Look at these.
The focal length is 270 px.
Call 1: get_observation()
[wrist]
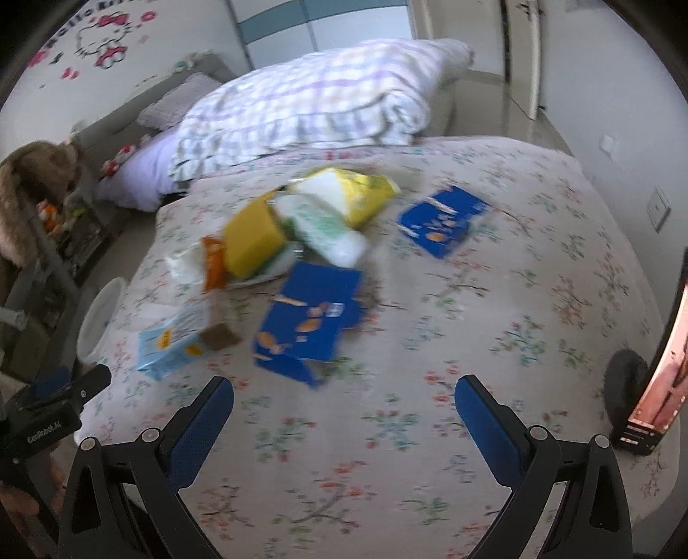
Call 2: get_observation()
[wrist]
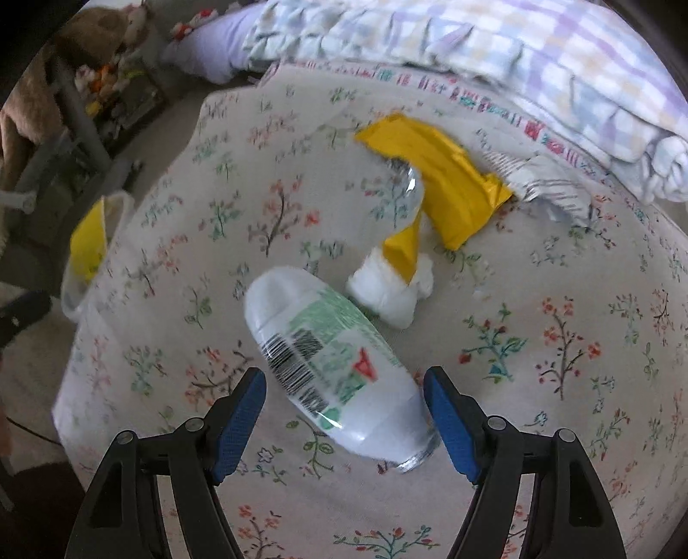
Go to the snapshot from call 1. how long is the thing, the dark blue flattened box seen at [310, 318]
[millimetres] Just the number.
103

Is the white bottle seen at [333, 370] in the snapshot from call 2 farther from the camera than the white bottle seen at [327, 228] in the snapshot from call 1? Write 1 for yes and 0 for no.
0

